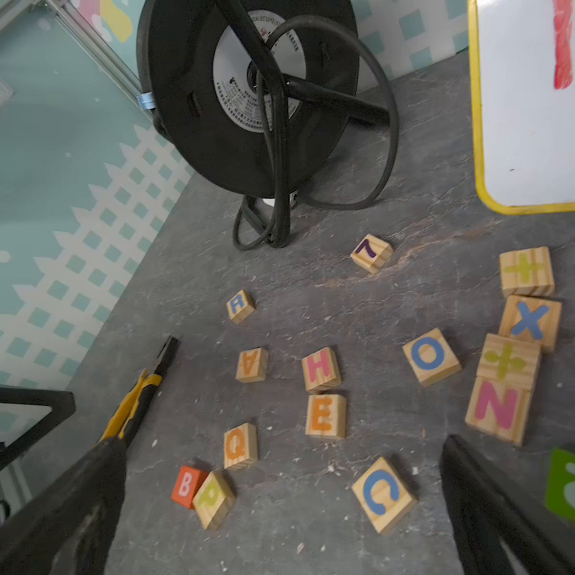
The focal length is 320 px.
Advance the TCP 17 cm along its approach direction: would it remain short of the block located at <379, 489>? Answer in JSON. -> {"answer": false}
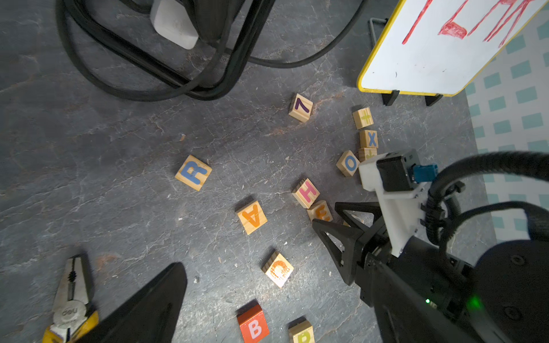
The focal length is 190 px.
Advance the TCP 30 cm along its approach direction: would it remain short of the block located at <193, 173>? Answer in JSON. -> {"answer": false}
